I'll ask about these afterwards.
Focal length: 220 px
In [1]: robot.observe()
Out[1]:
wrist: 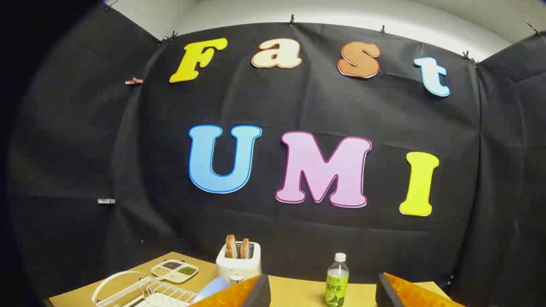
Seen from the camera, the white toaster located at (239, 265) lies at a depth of forty-nine centimetres.
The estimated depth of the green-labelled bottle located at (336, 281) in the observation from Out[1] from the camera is forty-five centimetres.
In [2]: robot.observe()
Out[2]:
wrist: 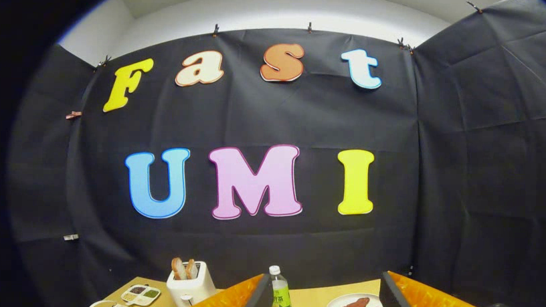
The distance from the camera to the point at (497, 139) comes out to forty-five centimetres.
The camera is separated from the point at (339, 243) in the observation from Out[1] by seventy-three centimetres.
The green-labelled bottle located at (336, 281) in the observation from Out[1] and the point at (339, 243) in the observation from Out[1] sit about twenty-nine centimetres from each other.
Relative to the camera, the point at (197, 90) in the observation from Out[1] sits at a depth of ninety-seven centimetres.
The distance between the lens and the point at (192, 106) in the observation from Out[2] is eighty-nine centimetres.
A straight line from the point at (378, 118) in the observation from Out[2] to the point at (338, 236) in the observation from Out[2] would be sixty-one centimetres long.
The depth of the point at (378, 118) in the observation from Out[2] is eighty-nine centimetres.
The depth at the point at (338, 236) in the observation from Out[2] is seventy-eight centimetres.
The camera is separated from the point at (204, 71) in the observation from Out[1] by ninety-nine centimetres.
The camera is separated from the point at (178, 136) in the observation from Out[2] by eighty-six centimetres.
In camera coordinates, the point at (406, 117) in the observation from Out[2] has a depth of eighty-nine centimetres.
